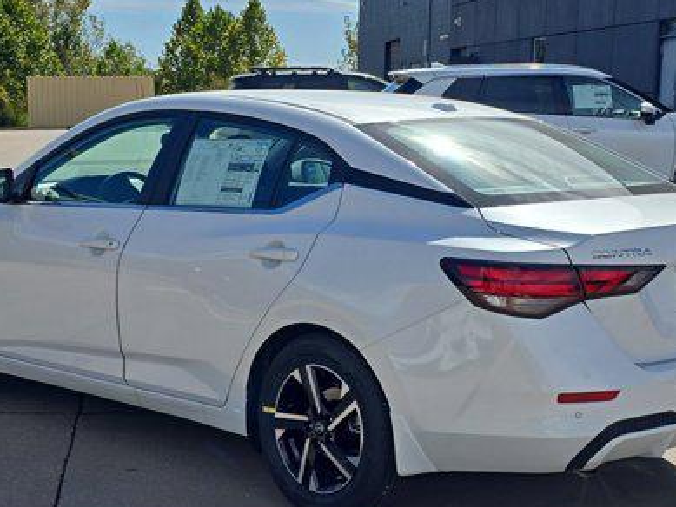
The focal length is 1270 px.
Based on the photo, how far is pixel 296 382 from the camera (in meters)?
4.77

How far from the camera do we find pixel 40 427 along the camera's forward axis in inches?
236

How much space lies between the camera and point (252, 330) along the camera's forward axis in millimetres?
4872

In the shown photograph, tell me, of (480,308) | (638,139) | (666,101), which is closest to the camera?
(480,308)

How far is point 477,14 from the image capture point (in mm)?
34726

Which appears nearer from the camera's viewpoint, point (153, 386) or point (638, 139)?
point (153, 386)

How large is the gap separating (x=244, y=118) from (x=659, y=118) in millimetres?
9730

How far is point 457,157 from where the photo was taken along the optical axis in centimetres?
489

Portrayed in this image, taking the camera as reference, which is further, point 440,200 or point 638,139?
point 638,139

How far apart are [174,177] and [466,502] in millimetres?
1830

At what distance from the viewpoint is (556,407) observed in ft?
13.6

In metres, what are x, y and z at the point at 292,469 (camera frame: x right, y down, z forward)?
(-0.17, 0.82, 4.83)

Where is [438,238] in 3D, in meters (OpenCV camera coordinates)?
(0.35, -0.05, 4.38)

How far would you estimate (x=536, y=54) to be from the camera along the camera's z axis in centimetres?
3002

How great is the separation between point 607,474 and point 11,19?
57.4 m

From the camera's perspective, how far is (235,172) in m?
5.25

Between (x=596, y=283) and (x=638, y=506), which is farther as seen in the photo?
(x=638, y=506)

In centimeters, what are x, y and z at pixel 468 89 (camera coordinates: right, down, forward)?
(148, -186, 1454)

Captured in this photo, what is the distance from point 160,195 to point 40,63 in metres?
57.2

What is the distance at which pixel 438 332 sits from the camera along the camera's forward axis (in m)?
4.28

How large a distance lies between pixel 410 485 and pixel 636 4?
20.3m

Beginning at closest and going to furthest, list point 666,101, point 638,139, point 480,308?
point 480,308, point 638,139, point 666,101

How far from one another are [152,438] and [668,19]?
746 inches
